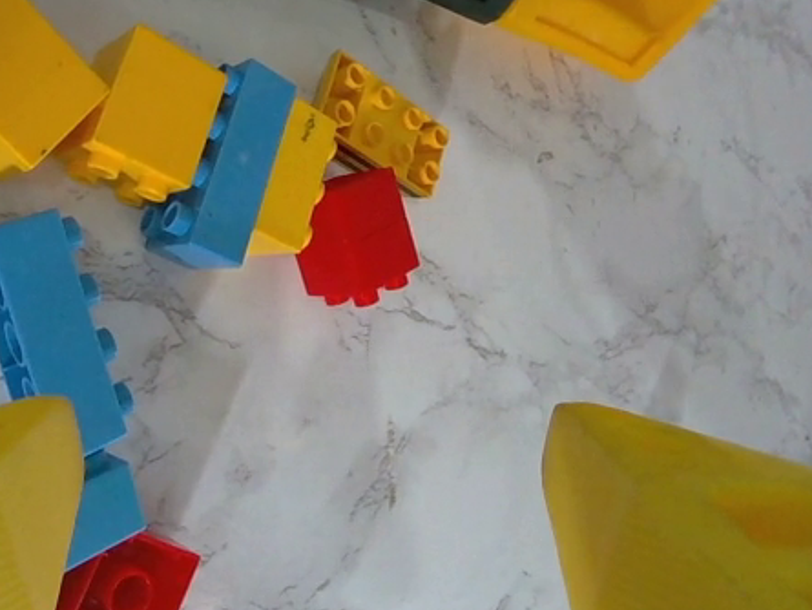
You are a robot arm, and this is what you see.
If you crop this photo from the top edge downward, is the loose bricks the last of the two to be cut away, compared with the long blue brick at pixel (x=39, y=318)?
No
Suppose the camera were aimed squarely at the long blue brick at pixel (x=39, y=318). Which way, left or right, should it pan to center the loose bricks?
Right
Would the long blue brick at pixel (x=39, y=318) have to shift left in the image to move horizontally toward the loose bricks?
No
